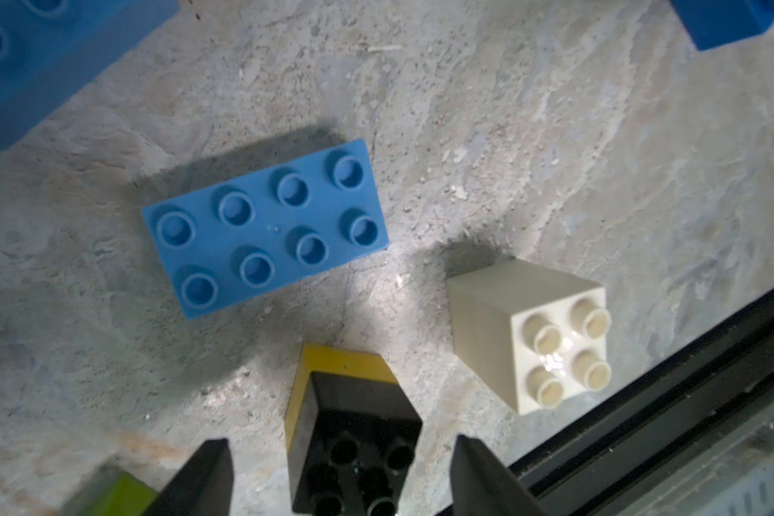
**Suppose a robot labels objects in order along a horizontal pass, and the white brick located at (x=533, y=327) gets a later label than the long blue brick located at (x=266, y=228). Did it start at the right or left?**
left

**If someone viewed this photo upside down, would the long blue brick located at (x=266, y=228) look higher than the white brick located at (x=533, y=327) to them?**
no

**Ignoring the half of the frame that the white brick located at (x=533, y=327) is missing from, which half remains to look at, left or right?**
right

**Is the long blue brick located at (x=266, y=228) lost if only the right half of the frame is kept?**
yes

